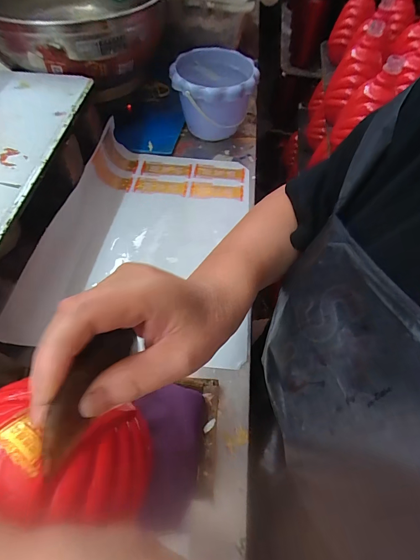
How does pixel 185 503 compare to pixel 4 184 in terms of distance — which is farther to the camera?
pixel 4 184

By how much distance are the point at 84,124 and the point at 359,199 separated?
0.43 meters

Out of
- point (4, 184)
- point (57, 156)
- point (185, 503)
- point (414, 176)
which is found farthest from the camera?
point (57, 156)

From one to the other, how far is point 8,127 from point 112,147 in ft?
0.57

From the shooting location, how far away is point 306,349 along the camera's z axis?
25.2cm

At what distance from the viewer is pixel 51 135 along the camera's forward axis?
0.40 meters

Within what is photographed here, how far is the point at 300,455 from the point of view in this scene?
0.719 ft

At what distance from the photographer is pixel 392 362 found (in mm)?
194

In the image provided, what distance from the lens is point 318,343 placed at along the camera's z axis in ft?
0.80

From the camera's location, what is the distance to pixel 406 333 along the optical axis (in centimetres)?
19.0

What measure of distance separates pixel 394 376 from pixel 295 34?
46.75 inches

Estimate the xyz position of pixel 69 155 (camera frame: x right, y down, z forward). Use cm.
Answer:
(-19.5, -17.3, 43.0)

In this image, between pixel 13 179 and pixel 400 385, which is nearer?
pixel 400 385

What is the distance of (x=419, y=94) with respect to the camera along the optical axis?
0.23m

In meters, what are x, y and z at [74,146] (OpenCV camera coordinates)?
(-0.192, -0.190, 0.439)

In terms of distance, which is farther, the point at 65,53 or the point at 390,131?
the point at 65,53

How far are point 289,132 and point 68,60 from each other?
1.10 meters

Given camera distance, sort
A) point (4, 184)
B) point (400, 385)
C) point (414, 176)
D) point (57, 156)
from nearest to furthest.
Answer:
point (400, 385), point (414, 176), point (4, 184), point (57, 156)

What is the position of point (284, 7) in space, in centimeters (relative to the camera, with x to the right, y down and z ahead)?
(28.0, -102.3, 116.1)

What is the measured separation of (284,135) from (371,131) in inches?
49.48

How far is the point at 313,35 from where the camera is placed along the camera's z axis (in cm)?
102.2

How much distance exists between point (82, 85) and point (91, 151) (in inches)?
3.73

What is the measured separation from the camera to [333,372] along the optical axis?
0.742ft
